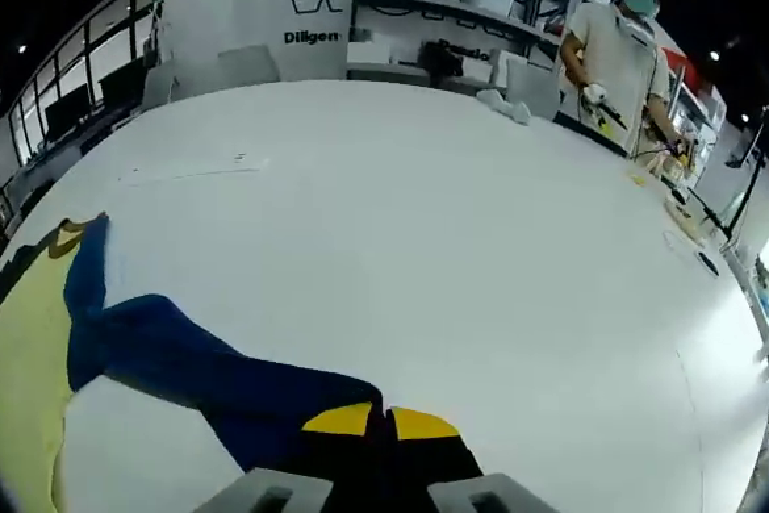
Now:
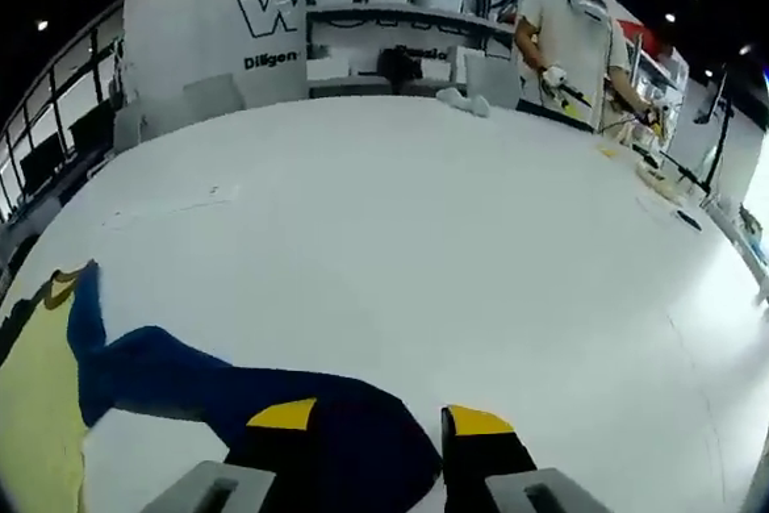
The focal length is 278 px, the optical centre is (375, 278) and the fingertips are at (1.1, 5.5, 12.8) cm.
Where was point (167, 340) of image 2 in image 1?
[173, 312]
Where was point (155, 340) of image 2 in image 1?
[160, 311]
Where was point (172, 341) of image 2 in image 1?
[178, 315]
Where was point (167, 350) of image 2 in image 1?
[172, 325]
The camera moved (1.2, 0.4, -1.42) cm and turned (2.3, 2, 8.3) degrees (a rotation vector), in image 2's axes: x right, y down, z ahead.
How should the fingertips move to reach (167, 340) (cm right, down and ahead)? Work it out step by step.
Match in image 1: (173, 312)
Lens distortion: too large to triangulate
Depth ~ 15.4 cm
Right of the camera ~ -14.9 cm
Down from the camera ~ 4.4 cm
Offset = (right, down, depth) - fingertips = (-14.9, 4.4, 15.4) - (1.1, 5.5, 12.8) = (-16.0, -1.1, 2.6) cm
Would the fingertips close on that exact spot? no
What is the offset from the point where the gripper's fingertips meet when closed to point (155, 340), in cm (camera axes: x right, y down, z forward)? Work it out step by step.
Match in image 1: (160, 311)
Lens distortion: large, but it mostly cancels out here
Without the rotation = (160, 311) rotated by (-2.3, -2, -8.3) degrees = (150, 356)
Parallax in y = 356 - 340 = 16 px
Pixels from centre = 356 - 278 = 78 px
Depth = (focal length * move down - pixels from centre * move ahead) / parallax = (278 * 0.4 - 78 * (-1.42)) / 16 = (111.2 - (-110.76)) / 16 = 221.96 / 16 = 13.9 cm
Right of the camera ~ -14.7 cm
Down from the camera ~ 4.1 cm
Offset = (right, down, depth) - fingertips = (-14.7, 4.1, 13.9) - (1.1, 5.5, 12.8) = (-15.8, -1.4, 1.1) cm
Would the fingertips close on that exact spot? no
